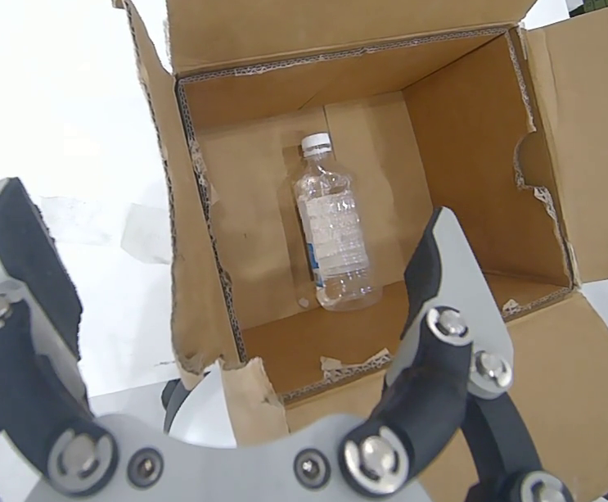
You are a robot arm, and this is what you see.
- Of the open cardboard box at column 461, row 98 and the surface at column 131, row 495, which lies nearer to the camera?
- The surface at column 131, row 495
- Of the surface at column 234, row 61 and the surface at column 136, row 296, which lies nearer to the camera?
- The surface at column 234, row 61
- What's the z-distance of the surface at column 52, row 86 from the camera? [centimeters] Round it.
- 34 cm
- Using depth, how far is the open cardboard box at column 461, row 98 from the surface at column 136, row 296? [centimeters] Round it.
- 39 cm
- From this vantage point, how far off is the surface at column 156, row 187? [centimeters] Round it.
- 39 cm
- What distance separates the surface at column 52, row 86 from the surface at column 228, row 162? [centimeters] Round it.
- 20 cm
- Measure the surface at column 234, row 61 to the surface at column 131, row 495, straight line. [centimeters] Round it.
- 26 cm
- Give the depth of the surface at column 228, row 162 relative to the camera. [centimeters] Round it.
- 41 cm
